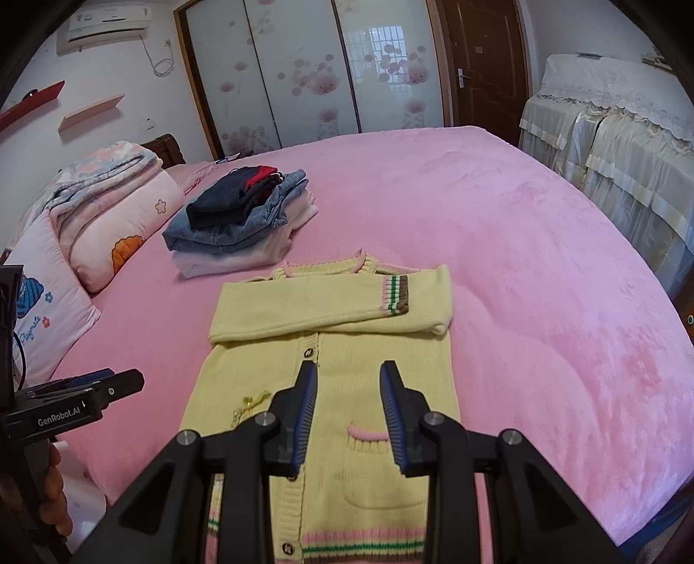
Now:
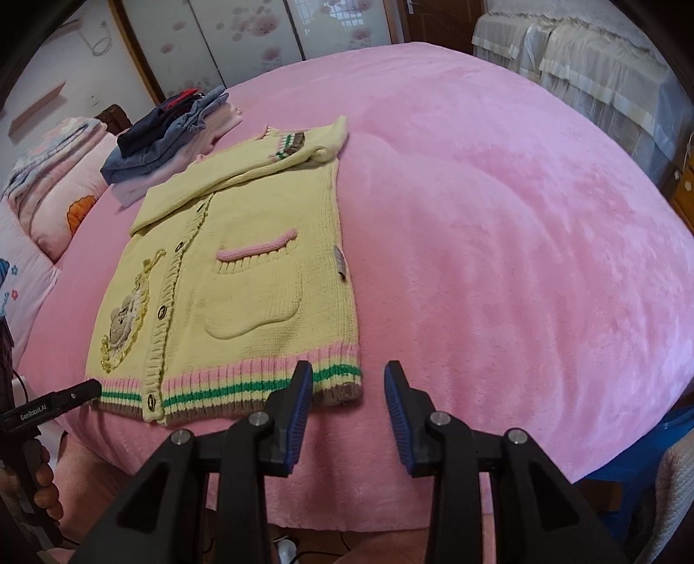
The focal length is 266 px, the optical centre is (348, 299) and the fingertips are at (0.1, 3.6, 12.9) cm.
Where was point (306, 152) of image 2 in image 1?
[424, 324]
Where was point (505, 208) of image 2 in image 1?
[574, 404]
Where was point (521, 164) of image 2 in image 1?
[589, 347]
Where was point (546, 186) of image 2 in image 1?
[603, 369]
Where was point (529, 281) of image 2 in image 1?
[578, 465]
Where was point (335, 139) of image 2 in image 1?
[447, 308]
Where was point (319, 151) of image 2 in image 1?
[437, 326]
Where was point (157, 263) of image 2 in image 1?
[262, 404]
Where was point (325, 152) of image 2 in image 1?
[443, 328]
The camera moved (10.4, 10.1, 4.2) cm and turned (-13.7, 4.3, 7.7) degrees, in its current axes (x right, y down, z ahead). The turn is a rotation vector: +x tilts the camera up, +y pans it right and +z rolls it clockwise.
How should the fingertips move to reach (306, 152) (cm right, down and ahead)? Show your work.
In image 1: (424, 324)
Lens distortion: too large to triangulate
Depth by eye ≈ 25.2 cm
Right of the camera ≈ -4.5 cm
Down from the camera ≈ -15.7 cm
From the fingertips = (right, down, depth) - fingertips = (-4.5, -15.7, 25.2) - (0.1, 3.6, 12.9) = (-4.6, -19.3, 12.3) cm
Between the fingers? no
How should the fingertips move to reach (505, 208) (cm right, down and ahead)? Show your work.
In image 1: (574, 404)
Lens distortion: too large to triangulate
Depth by eye ≈ 17.8 cm
Right of the camera ≈ 12.7 cm
Down from the camera ≈ -7.3 cm
From the fingertips = (right, down, depth) - fingertips = (12.7, -7.3, 17.8) - (0.1, 3.6, 12.9) = (12.6, -10.9, 4.9) cm
Between the fingers? no
